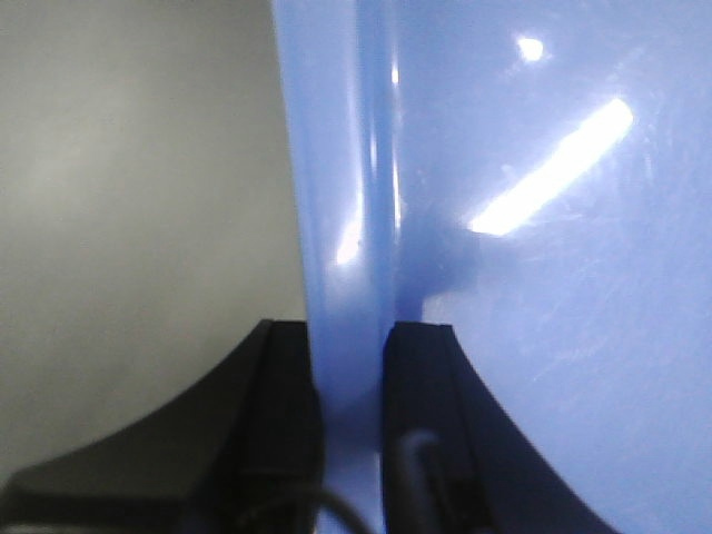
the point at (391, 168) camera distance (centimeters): 13
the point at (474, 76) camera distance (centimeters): 12
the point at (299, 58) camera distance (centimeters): 8
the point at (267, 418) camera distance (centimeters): 8
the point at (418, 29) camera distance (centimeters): 12
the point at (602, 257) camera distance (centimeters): 13
